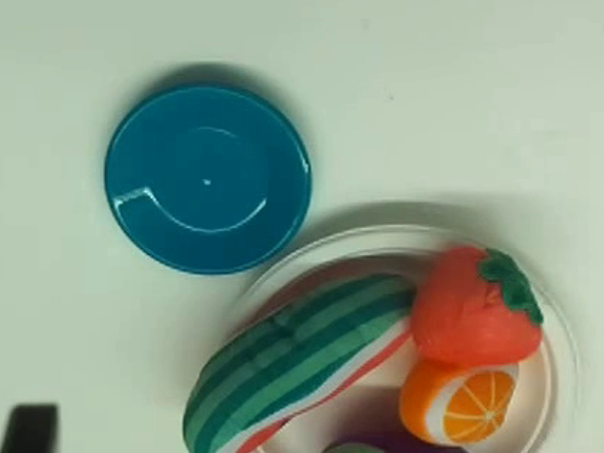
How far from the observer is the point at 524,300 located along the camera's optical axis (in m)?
0.481

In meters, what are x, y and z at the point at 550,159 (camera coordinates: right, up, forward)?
(0.113, 0.030, 0.518)

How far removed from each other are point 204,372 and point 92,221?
0.096 metres

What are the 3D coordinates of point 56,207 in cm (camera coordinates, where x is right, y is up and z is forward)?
(-12.4, 1.0, 52.5)

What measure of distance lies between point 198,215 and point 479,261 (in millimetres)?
136

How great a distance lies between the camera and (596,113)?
1.672 feet

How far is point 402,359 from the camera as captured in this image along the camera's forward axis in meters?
0.545

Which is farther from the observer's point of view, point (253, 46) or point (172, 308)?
point (172, 308)

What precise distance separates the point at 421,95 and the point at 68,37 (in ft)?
0.546

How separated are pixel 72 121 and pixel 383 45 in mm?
151

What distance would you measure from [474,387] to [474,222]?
8.1 centimetres

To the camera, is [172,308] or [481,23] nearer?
[481,23]

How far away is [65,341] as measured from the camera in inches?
21.81

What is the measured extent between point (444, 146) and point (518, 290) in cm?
7.8

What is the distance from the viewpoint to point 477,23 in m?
0.494

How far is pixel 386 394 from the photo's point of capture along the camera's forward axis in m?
0.554

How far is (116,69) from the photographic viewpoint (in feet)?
1.639

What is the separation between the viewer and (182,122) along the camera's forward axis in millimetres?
502

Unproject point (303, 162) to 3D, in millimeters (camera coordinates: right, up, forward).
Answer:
(0, 30, 505)

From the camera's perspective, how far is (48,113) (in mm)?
507
